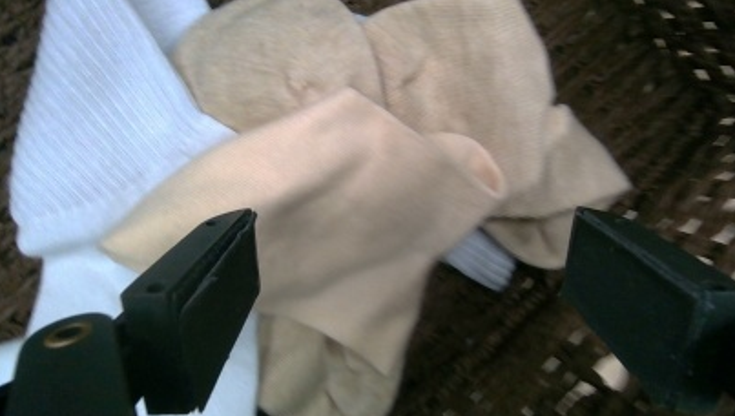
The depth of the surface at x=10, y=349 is 14 cm.
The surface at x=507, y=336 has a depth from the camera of 17 cm.
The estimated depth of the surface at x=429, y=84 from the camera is 15 cm.
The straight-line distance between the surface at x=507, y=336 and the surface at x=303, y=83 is 13 cm.
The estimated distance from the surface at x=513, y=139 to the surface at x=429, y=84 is 4 cm.
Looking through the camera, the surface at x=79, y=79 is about 12 cm away.
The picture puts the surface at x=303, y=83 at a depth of 13 cm.
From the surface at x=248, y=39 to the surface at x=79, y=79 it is 5 cm.
